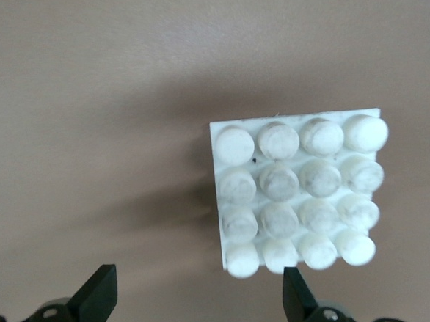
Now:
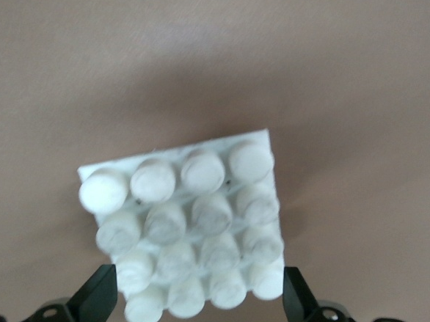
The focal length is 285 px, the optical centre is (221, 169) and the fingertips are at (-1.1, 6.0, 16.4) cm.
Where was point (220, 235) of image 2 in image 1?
[327, 197]
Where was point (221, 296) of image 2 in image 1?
[315, 256]
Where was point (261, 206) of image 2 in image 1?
[370, 174]
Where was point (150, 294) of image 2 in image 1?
[252, 246]
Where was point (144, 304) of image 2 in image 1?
[246, 256]
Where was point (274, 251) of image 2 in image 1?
[371, 219]
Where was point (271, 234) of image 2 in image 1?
[371, 202]
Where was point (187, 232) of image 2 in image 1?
[298, 191]
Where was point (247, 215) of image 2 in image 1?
[355, 181]
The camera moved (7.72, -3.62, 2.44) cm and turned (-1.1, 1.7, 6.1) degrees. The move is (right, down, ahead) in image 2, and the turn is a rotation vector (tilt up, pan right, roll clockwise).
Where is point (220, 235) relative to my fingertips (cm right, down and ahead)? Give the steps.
Same point in image 1: (327, 197)
Lens distortion: small
Without the rotation = (327, 197) rotated by (1.1, -1.7, -6.1) degrees = (319, 180)
Parallax in x = 319 - 220 = 99 px
Pixels from centre = 319 - 221 = 98 px
Depth = (focal length * move right - pixels from centre * move ahead) / parallax = (285 * 7.72 - 98 * 2.44) / 99 = (2200.2 - 239.12) / 99 = 1961.08 / 99 = 19.8 cm
Right of the camera = (x - centre x) * depth / focal length = (220 - 221) * 19.8 / 285 = -0.1 cm
Down from the camera = (y - centre y) * depth / focal length = (235 - 169) * 19.8 / 285 = 4.6 cm
From the fingertips = (right, down, depth) - fingertips = (-0.1, 4.6, 19.8) - (-1.1, 6.0, 16.4) = (1.0, -1.4, 3.4) cm
Between the fingers? no
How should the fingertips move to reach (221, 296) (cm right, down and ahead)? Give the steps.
Same point in image 1: (315, 256)
Lens distortion: small
Without the rotation = (315, 256) rotated by (1.1, -1.7, -6.1) degrees = (314, 239)
Parallax in x = 314 - 221 = 93 px
Pixels from centre = 314 - 221 = 93 px
Depth = (focal length * move right - pixels from centre * move ahead) / parallax = (285 * 7.72 - 93 * 2.44) / 93 = (2200.2 - 226.92) / 93 = 1973.28 / 93 = 21.2 cm
Right of the camera ≈ 0.0 cm
Down from the camera ≈ 9.6 cm
From the fingertips = (right, down, depth) - fingertips = (0.0, 9.6, 21.2) - (-1.1, 6.0, 16.4) = (1.1, 3.6, 4.8) cm
Between the fingers? no
